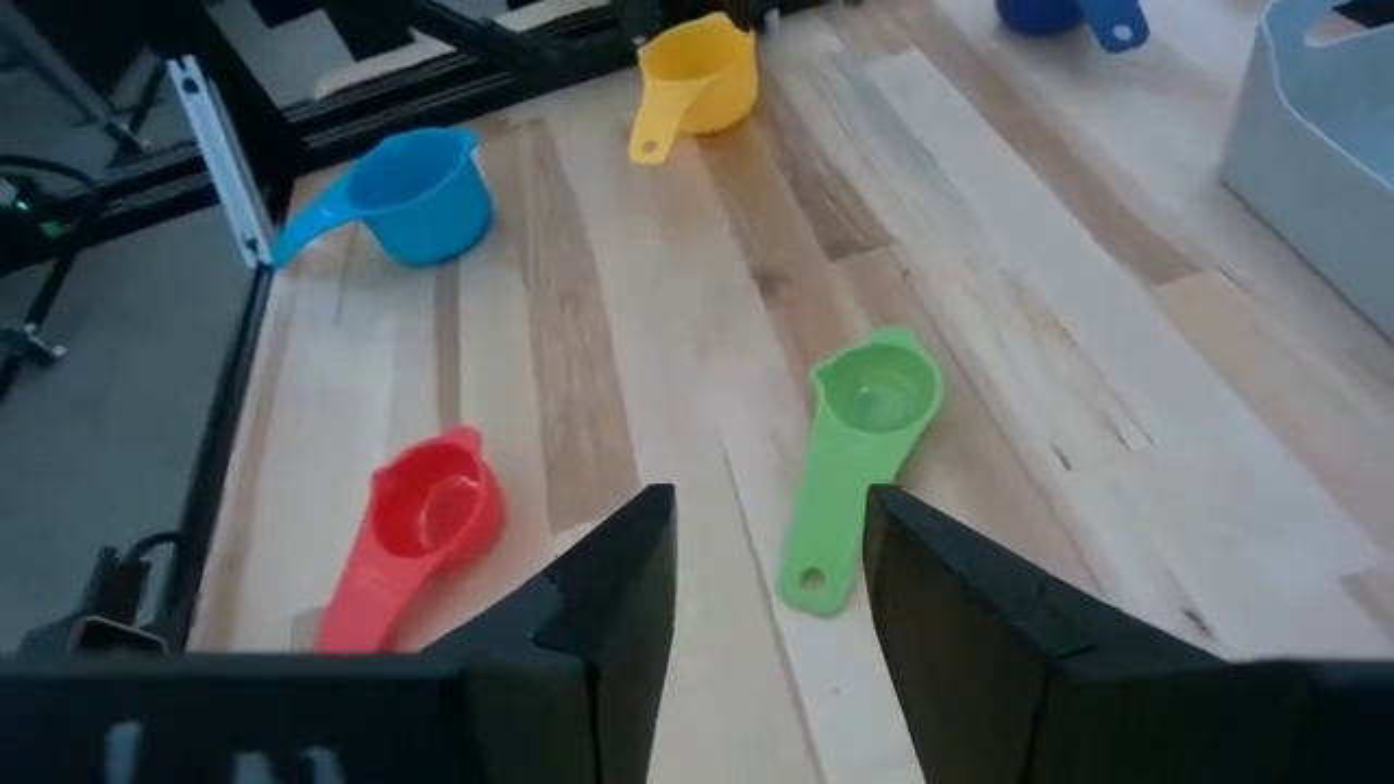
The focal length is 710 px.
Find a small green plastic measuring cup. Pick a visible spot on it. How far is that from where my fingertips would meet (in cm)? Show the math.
Where the fingertips would meet: at (778, 518), depth ≈ 10.9 cm
Small green plastic measuring cup: at (878, 382), depth ≈ 32.8 cm
Forward = object depth - fingertip depth = 32.8 - 10.9 = 21.9 cm
Right of the fingertips ≈ 6.8 cm
Down from the fingertips ≈ -2.6 cm
Straight-line distance = √(forward² + right² + down²) = √(21.9² + 6.8² + (-2.6)²) = 23.1 cm
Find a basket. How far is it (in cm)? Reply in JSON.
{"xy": [1310, 151], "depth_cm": 31.1}
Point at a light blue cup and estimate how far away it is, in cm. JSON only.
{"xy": [414, 192], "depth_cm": 48.0}
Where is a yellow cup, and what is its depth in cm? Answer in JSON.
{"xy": [700, 72], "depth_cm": 49.6}
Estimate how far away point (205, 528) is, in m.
0.374
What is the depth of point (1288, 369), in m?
0.305
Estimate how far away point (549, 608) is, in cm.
6.7
